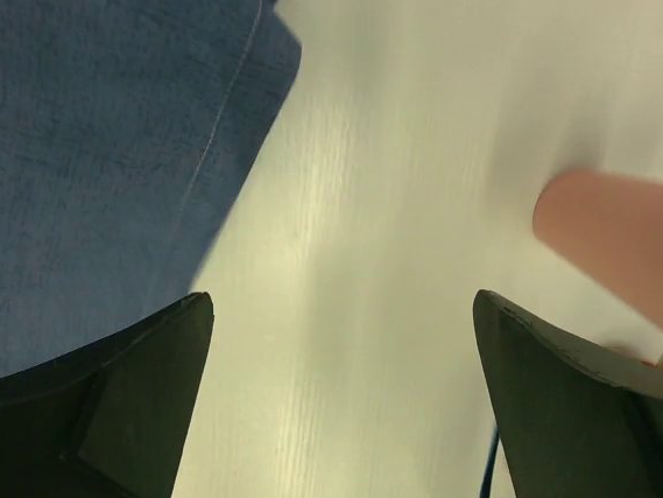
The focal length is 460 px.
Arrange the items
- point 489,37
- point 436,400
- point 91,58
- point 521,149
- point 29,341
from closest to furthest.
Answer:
point 91,58
point 29,341
point 489,37
point 521,149
point 436,400

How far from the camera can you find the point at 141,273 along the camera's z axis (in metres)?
0.240

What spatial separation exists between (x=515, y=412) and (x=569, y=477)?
0.087 ft

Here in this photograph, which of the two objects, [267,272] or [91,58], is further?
[267,272]

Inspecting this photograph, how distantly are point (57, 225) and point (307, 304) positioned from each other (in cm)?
14.1

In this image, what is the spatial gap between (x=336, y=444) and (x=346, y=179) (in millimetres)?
203

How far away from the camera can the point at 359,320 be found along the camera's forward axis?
0.302m

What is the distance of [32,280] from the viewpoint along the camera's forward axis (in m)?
0.223

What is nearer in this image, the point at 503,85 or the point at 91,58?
the point at 91,58

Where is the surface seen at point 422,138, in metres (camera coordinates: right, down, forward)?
(0.054, -0.065, 0.266)

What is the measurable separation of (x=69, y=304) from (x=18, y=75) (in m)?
0.111

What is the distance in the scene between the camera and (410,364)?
0.335 meters

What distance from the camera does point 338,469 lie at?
354mm

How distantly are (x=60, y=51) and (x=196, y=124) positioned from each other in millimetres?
62

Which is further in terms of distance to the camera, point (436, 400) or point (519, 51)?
point (436, 400)

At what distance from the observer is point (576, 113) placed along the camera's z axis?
299 mm

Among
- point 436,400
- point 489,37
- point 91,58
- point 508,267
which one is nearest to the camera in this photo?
point 91,58

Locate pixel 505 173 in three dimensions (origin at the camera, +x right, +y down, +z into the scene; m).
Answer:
(0.115, -0.050, 0.297)

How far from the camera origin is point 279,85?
0.744ft

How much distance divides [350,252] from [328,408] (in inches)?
4.74

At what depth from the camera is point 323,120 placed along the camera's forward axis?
0.795 feet

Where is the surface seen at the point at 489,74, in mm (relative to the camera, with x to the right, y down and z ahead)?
(94, -103, 264)

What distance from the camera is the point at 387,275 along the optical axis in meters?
0.295
